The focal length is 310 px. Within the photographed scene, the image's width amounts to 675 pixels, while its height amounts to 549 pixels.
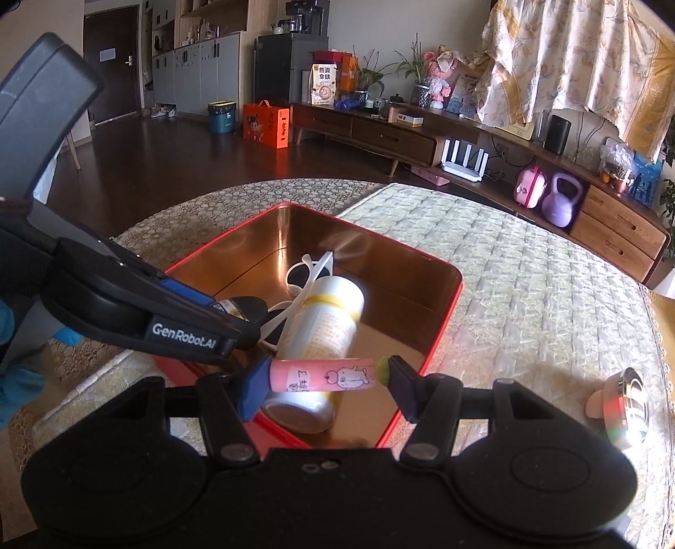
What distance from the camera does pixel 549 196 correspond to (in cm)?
125.4

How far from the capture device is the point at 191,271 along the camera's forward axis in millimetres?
230

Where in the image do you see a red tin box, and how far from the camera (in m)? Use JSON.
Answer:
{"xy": [438, 334], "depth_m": 0.182}

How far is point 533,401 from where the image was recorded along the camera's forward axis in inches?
2.79

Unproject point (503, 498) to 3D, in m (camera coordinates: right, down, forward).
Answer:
(0.029, 0.036, 0.039)

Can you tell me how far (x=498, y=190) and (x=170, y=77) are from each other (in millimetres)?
4090

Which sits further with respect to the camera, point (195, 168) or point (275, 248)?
point (195, 168)

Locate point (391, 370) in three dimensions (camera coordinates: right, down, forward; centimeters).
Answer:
(2.5, 3.4, 12.4)

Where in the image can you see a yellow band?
(332,302)

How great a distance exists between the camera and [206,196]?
450 millimetres

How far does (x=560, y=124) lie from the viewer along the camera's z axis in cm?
117.0

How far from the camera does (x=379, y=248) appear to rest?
0.27 m

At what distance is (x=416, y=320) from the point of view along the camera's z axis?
0.882 ft

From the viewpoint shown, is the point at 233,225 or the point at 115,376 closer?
the point at 115,376

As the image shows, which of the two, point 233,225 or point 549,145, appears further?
point 549,145

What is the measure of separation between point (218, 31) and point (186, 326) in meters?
3.76

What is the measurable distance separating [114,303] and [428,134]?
181.0 cm

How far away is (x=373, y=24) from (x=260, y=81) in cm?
103.0

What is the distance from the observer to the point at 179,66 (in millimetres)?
2808
